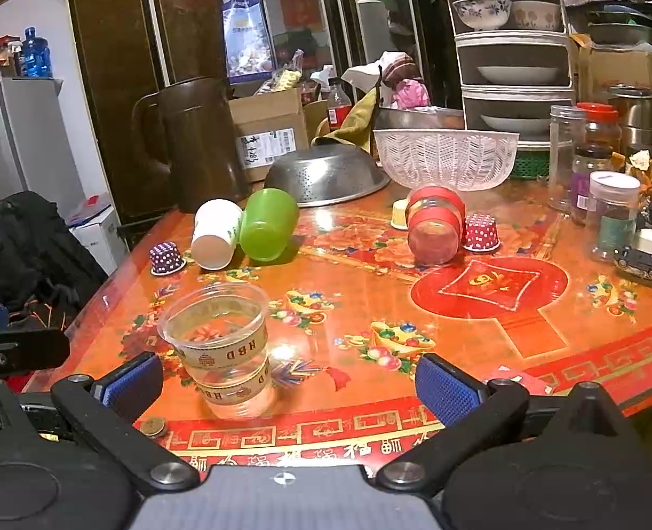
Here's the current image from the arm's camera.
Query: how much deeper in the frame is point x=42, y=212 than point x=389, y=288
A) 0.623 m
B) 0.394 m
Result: A
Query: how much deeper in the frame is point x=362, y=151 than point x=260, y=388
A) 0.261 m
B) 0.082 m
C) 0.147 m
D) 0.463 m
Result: D
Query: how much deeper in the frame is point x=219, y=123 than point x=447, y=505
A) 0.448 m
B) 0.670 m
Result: B
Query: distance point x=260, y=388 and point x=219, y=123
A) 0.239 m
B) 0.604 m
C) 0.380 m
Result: B
